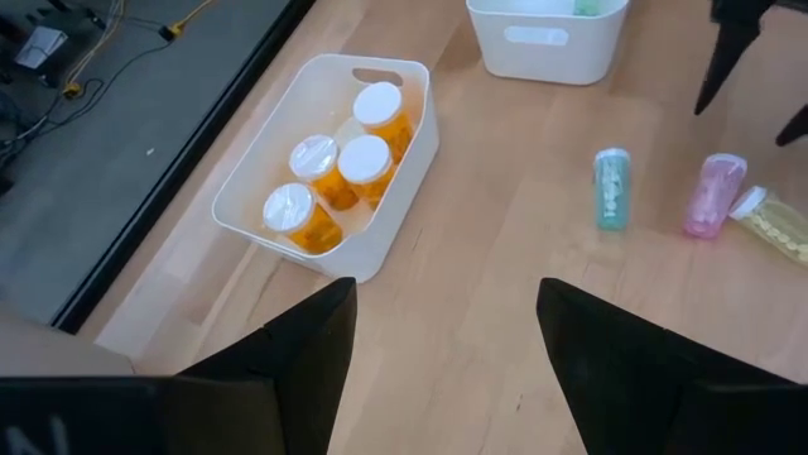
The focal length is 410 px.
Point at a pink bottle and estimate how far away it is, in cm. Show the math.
Location: (722, 169)
Edge pixels: (700, 236), (729, 154)
Apparent size = √((729 - 700)² + (236 - 154)²) = 87 px
Physical size ≈ 6.6 cm
Distance from the camera = focal length · physical size / apparent size = 410 · 6.6 / 87 = 31.1 cm
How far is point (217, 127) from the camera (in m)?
0.528
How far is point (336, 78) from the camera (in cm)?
42.0
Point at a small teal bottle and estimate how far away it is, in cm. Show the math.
Location: (612, 159)
Edge pixels: (612, 148), (612, 230)
Apparent size = 230 - 148 = 82 px
Physical size ≈ 6.8 cm
Distance from the camera = focal length · physical size / apparent size = 410 · 6.8 / 82 = 34.0 cm
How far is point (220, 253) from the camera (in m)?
0.437
